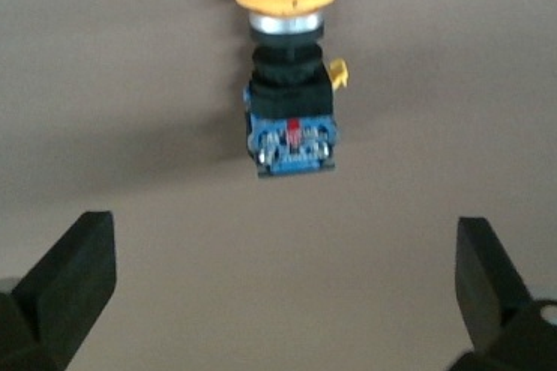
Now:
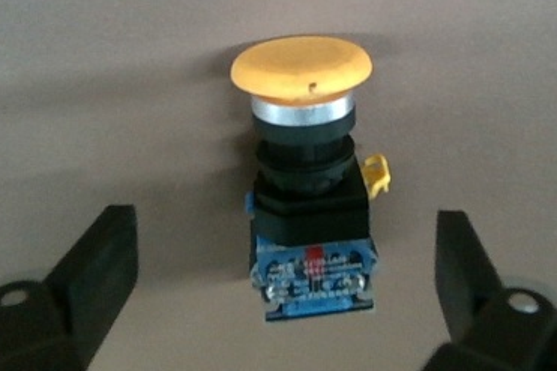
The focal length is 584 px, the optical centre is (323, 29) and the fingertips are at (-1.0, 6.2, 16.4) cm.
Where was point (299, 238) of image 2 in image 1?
[283, 115]
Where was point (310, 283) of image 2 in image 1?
[290, 148]
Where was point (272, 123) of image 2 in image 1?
[264, 31]
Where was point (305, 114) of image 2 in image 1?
[288, 25]
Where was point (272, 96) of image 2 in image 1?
[265, 10]
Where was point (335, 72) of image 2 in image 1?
out of view
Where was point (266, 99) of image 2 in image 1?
[260, 13]
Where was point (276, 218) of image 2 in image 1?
[267, 101]
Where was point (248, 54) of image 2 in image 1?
out of view
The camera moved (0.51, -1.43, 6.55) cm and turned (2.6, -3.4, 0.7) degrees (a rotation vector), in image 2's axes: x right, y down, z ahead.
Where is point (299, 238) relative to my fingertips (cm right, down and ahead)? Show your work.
In image 1: (283, 115)
Lens distortion: small
Corrected for the turn = (283, 115) rotated by (-2.6, 3.4, -0.7) degrees = (319, 142)
Disparity in y = 142 - 238 = -96 px
Pixels from centre = 142 - 29 = 113 px
Depth = (focal length × move down - pixels from centre × move ahead) / disparity = (584 × (-1.43) - 113 × 6.55) / (-96) = (-835.12 - 740.15) / (-96) = -1575.27 / (-96) = 16.4 cm
Right of the camera = (x - centre x) × depth / focal length = (299 - 323) × 16.4 / 584 = -0.7 cm
Down from the camera = (y - centre y) × depth / focal length = (238 - 29) × 16.4 / 584 = 5.9 cm
Offset = (right, down, depth) - fingertips = (-0.7, 5.9, 16.4) - (-1.0, 6.2, 16.4) = (0.3, -0.3, 0.0) cm
Between the fingers? yes
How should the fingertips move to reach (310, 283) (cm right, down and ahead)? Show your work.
In image 1: (290, 148)
Lens distortion: small
Corrected for the turn = (290, 148) rotated by (-2.6, 3.4, -0.7) degrees = (326, 176)
Disparity in y = 176 - 283 = -107 px
Pixels from centre = 176 - 29 = 147 px
Depth = (focal length × move down - pixels from centre × move ahead) / disparity = (584 × (-1.43) - 147 × 6.55) / (-107) = (-835.12 - 962.85) / (-107) = -1797.97 / (-107) = 16.8 cm
Right of the camera = (x - centre x) × depth / focal length = (310 - 323) × 16.8 / 584 = -0.4 cm
Down from the camera = (y - centre y) × depth / focal length = (283 - 29) × 16.8 / 584 = 7.3 cm
Offset = (right, down, depth) - fingertips = (-0.4, 7.3, 16.8) - (-1.0, 6.2, 16.4) = (0.6, 1.1, 0.4) cm
Between the fingers? maybe
